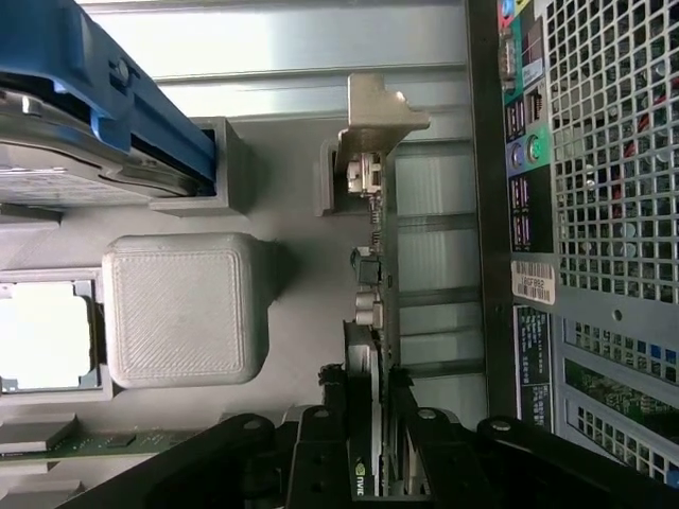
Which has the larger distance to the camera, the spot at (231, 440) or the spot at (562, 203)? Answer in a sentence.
The spot at (562, 203) is more distant.
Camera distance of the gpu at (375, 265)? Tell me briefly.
144 mm.
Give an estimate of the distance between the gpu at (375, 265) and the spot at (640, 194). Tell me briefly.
Somewhere around 84 mm.
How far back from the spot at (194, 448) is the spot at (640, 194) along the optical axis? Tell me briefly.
Roughly 35 mm farther from the camera.
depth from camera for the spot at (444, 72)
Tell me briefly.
Estimated at 219 mm.
